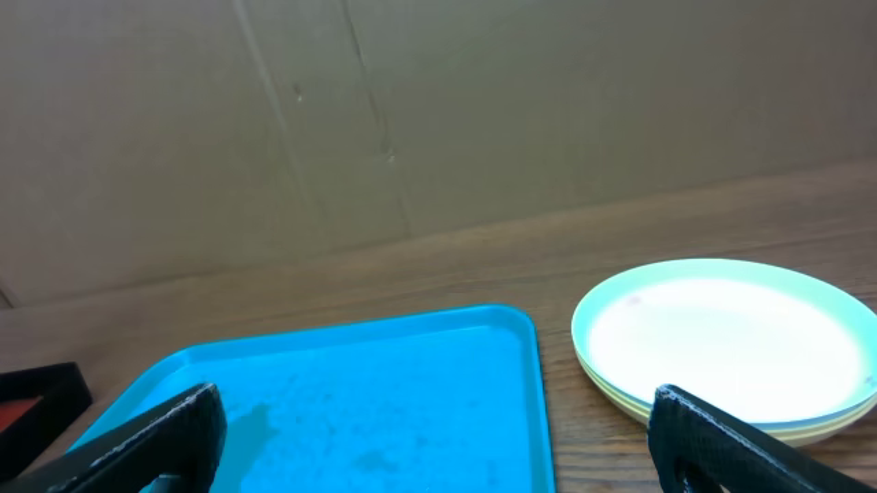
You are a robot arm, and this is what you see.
Approach-axis distance from fingertips to the tray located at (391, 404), please.
Roughly 19.9 centimetres ahead of the tips.
Is the tray on the left or right of the gripper as seen in the photo?
Left, I think.
